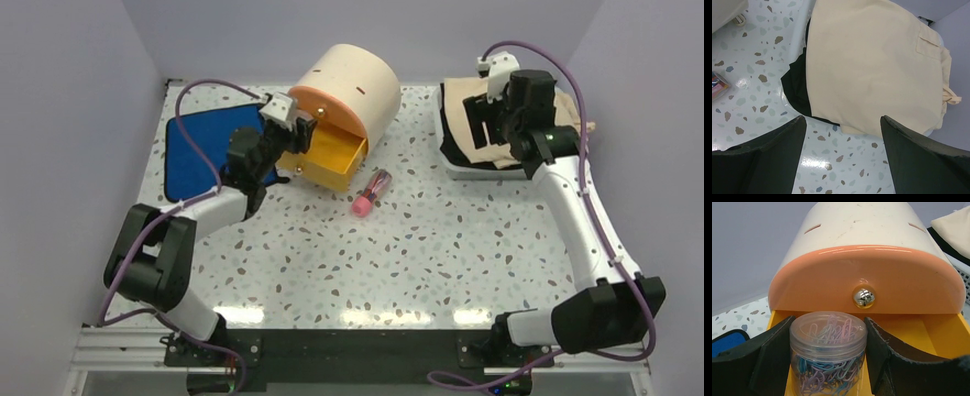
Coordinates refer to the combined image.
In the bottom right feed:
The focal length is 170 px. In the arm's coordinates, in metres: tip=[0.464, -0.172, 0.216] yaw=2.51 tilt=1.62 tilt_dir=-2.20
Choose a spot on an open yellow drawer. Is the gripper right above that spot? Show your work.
Open yellow drawer: at (922, 331)
Spot straight below the gripper: (829, 321)
Gap right in the picture: about 0.128 m
Gap up in the picture: about 0.048 m (as if seen from straight overhead; perspective puts the point's pixel below the landing spot)
Picture right, in the arm's axes = (cos(yaw), sin(yaw)) = (cos(2.51), sin(2.51)) = (-0.807, 0.590)
Picture up, in the arm's axes = (-sin(yaw), cos(yaw)) = (-0.590, -0.807)
Move = gap right * picture right + gap up * picture up = 0.128 * (-0.807, 0.590) + 0.048 * (-0.590, -0.807) = (-0.132, 0.037) m
New position = tip + move = (0.464, -0.172) + (-0.132, 0.037) = (0.332, -0.135) m
Length of the move = sqrt((-0.132)^2 + 0.037^2) = 0.137 m
Lined up (within 0.02 m)? 0.137 >= 0.02, so no
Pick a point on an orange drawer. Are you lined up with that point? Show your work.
Orange drawer: at (870, 275)
Spot straight below the gripper: (829, 321)
Gap right in the picture: about 0.038 m
Gap up in the picture: about 0.031 m
Picture right, in the arm's axes = (cos(yaw), sin(yaw)) = (cos(2.51), sin(2.51)) = (-0.807, 0.590)
Picture up, in the arm's axes = (-sin(yaw), cos(yaw)) = (-0.590, -0.807)
Move = gap right * picture right + gap up * picture up = 0.038 * (-0.807, 0.590) + 0.031 * (-0.590, -0.807) = (-0.049, -0.003) m
New position = tip + move = (0.464, -0.172) + (-0.049, -0.003) = (0.415, -0.175) m
Length of the move = sqrt((-0.049)^2 + (-0.003)^2) = 0.049 m
Lined up (within 0.02 m)? 0.049 >= 0.02, so no
